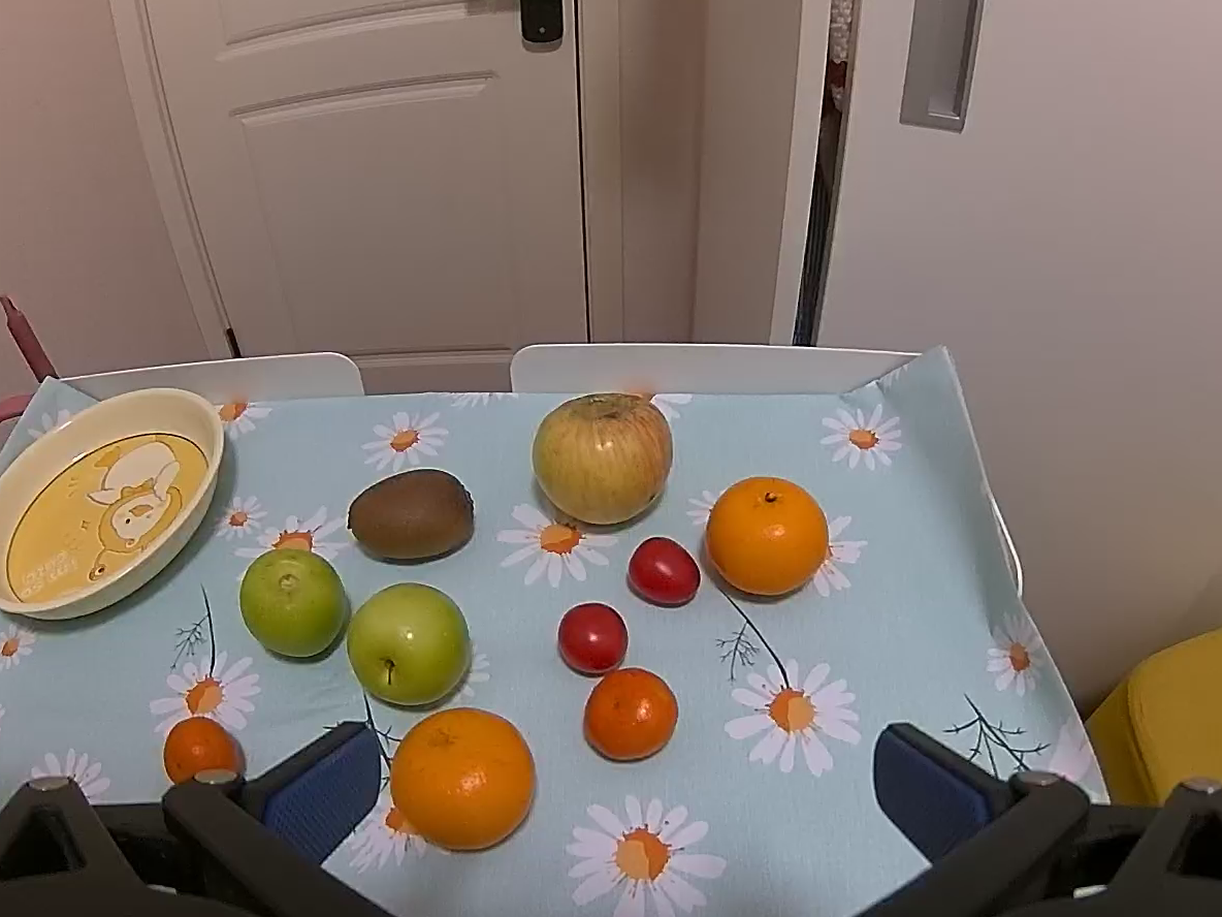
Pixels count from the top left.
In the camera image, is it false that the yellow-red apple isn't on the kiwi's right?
yes
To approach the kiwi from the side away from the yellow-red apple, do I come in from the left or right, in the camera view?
left
